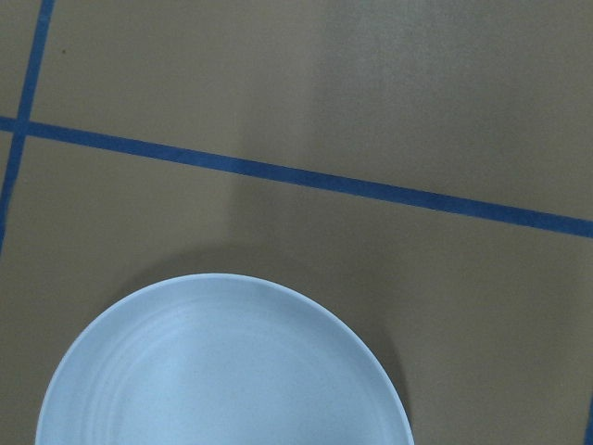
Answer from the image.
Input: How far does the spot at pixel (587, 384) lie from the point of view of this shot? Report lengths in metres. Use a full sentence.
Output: The distance between the lens and the spot at pixel (587, 384) is 0.254 metres.
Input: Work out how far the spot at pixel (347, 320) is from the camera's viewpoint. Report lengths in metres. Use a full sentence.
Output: The camera sees the spot at pixel (347, 320) at a depth of 0.271 metres.
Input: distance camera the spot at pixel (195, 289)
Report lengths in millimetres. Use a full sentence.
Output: From the viewpoint of this photo, the spot at pixel (195, 289) is 263 millimetres away.
